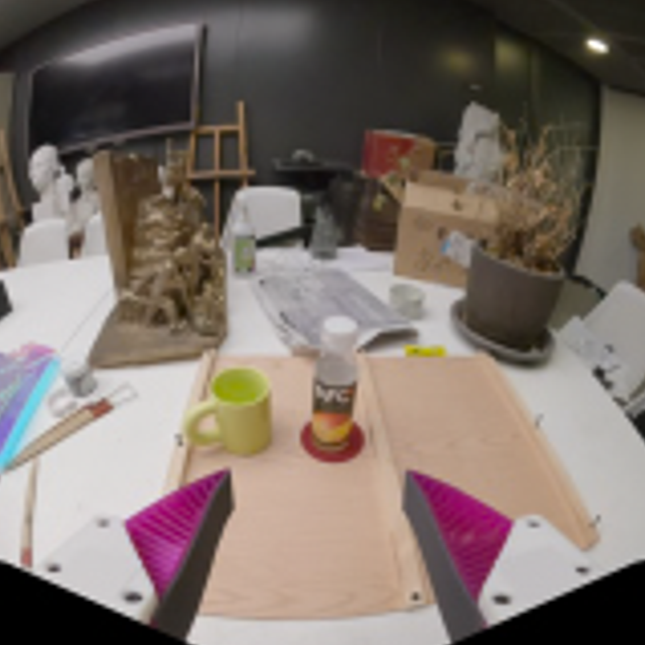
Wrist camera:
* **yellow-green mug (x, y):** (233,411)
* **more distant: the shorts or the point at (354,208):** not found
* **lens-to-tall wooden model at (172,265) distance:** 60.5 cm
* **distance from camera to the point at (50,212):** 178.1 cm
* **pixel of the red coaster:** (338,456)
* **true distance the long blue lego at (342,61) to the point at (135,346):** can't see any long blue lego
